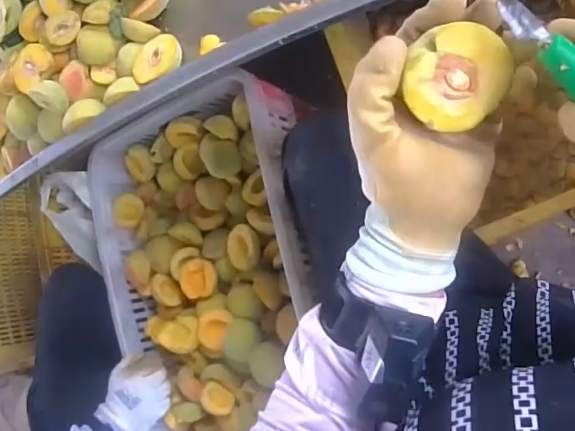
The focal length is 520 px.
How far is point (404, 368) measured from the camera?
0.255m

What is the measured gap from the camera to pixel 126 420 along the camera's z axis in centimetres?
75.0

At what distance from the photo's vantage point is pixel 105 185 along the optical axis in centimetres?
84.4

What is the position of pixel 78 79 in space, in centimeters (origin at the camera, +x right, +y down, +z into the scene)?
(-28.5, -17.5, 62.9)

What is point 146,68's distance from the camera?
57.5cm

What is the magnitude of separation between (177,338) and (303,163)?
1.347 ft

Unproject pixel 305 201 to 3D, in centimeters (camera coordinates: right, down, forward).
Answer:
(1.7, -1.3, 48.7)

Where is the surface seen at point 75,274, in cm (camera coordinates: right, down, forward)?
(-35.6, 9.2, 80.0)

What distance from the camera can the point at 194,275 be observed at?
0.786m

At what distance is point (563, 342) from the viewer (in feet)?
1.050

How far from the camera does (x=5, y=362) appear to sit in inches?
45.96

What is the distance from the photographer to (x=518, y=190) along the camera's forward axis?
2.394 feet

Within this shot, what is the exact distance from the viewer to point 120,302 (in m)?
0.826
